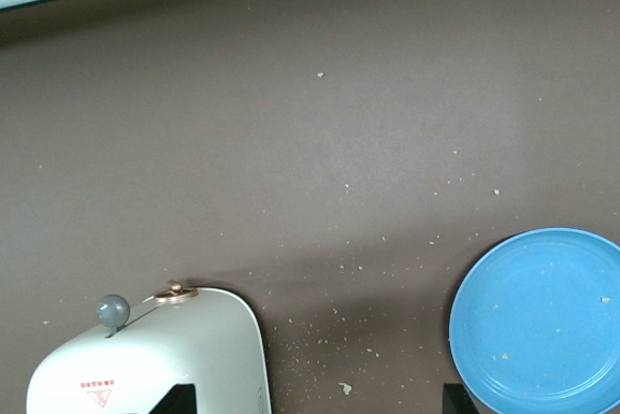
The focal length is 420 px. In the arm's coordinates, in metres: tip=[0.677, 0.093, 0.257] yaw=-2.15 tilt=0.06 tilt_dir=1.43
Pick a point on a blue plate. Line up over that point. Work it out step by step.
Blue plate: pixel (554, 322)
Spot straight below the gripper: (352, 265)
Gap right in the picture ≈ 0.203 m
Gap up in the picture ≈ -0.058 m
Picture right, in the arm's axes = (cos(yaw), sin(yaw)) = (cos(-2.15), sin(-2.15)) = (-0.547, -0.837)
Picture up, in the arm's axes = (-sin(yaw), cos(yaw)) = (0.837, -0.547)
Move = gap right × picture right + gap up × picture up = 0.203 × (-0.547, -0.837) + (-0.058) × (0.837, -0.547) = (-0.160, -0.138) m
Target = tip + move = (0.677, 0.093) + (-0.160, -0.138) = (0.517, -0.045) m
Distance to move = √((-0.160)² + (-0.138)²) = 0.211 m
Lined up to begin with (within 0.02 m)? 0.211 ≥ 0.02, so no
